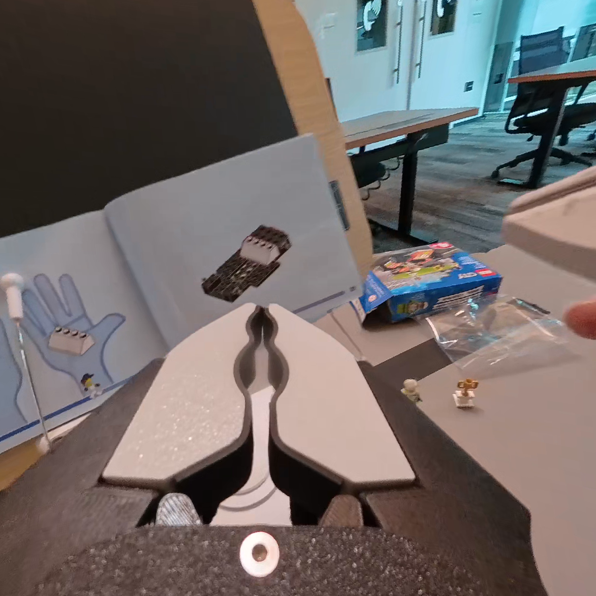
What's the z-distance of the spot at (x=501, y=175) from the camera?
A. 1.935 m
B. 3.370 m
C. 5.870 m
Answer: B. 3.370 m
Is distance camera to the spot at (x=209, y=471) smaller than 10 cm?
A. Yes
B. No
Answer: A. Yes
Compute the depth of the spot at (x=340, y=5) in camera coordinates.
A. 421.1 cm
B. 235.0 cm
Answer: A. 421.1 cm
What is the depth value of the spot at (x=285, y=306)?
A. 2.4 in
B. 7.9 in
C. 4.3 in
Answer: B. 7.9 in
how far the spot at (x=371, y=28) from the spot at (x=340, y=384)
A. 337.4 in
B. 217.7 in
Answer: B. 217.7 in
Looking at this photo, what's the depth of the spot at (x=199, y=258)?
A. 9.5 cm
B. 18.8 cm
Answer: B. 18.8 cm
